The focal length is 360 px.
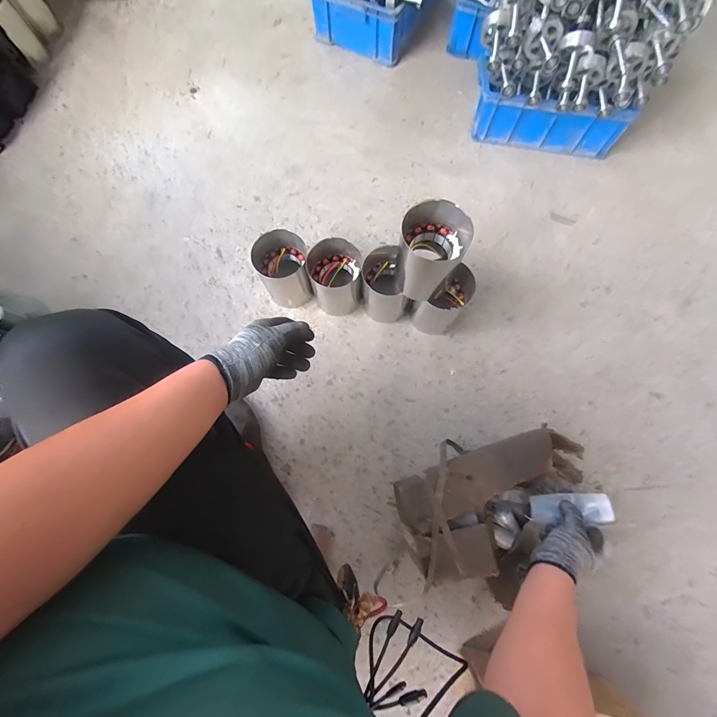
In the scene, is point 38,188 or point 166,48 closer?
point 38,188

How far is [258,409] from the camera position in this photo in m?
0.842

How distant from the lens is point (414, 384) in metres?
0.852

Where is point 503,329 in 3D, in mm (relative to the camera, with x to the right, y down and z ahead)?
(356, -72, 876)

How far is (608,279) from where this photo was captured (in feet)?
2.990

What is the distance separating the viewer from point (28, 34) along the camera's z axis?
3.405 feet

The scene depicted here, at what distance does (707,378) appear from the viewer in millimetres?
846

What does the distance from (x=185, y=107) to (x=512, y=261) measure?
1.050 m

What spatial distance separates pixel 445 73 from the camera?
110.5 cm

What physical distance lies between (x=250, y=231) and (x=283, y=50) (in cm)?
66.2

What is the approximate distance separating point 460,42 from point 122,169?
3.511 ft

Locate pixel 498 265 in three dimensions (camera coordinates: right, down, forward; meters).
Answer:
(0.367, -0.243, 0.933)

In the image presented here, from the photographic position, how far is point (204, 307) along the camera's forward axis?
0.901 meters

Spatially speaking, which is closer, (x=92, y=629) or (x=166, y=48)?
(x=92, y=629)

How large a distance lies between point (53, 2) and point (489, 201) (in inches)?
57.43

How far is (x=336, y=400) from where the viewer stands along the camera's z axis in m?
0.841

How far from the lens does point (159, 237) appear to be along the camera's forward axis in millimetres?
949

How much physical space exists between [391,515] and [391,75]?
4.115 ft

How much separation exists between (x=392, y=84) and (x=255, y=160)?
48.7 centimetres

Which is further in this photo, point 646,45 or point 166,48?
point 166,48

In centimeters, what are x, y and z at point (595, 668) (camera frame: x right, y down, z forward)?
(44.3, 57.8, 66.5)

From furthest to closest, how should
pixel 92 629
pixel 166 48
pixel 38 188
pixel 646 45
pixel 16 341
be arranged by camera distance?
pixel 166 48 → pixel 38 188 → pixel 646 45 → pixel 16 341 → pixel 92 629

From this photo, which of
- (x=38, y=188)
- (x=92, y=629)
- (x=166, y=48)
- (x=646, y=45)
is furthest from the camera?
(x=166, y=48)
